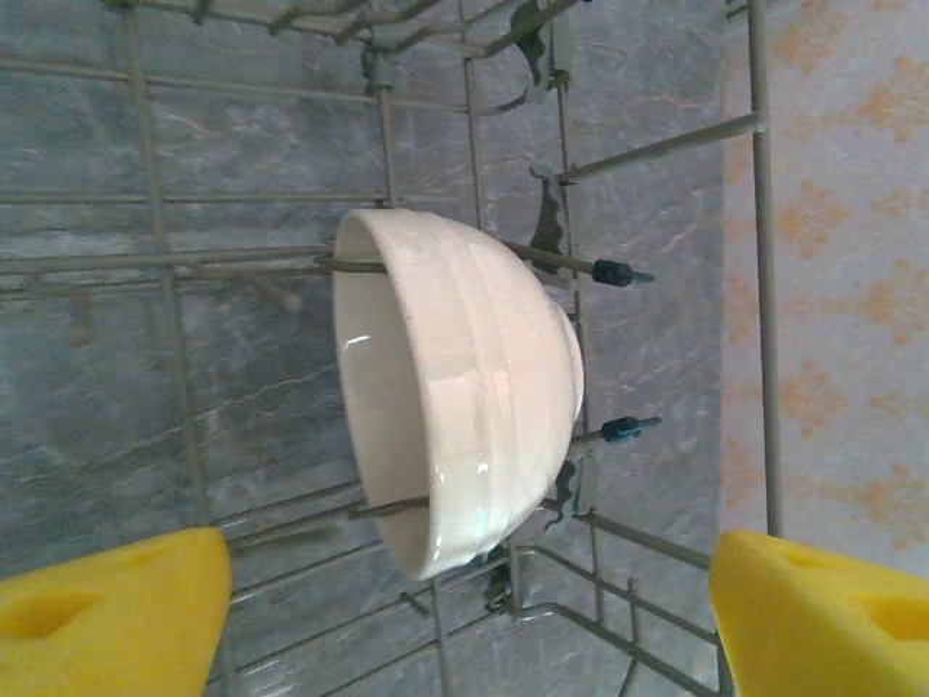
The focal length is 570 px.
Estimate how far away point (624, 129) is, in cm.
37.1
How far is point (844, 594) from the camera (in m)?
0.069
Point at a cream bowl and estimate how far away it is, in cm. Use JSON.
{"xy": [465, 391], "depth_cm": 13.6}
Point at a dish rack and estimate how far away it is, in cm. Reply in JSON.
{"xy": [172, 302], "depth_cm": 22.4}
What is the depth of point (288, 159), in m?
0.248
